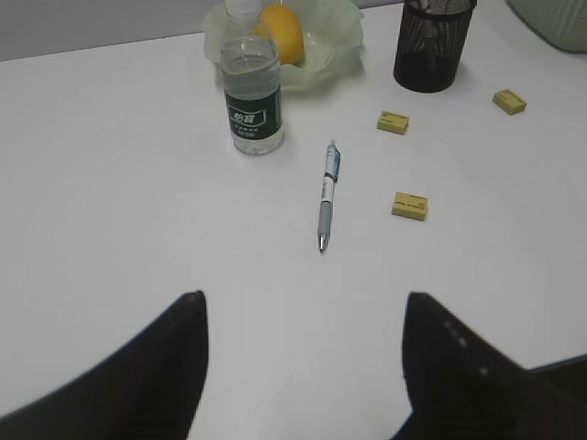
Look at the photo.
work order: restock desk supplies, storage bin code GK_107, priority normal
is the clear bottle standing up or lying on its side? it's standing upright.
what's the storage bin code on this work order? the storage bin code is GK_107.
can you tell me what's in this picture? it's a white table with a pen, a clear bottle, a few small yellowish blocks, a black mesh cup and a wavy pale dish holding something yellow-orange, with two dark gripper fingers in front.
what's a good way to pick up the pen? grip it gently across the middle of its barrel and lift straight up.
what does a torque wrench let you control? it lets you control how tightly you turn a bolt or nut.
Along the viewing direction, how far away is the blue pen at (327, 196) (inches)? 17.8 inches
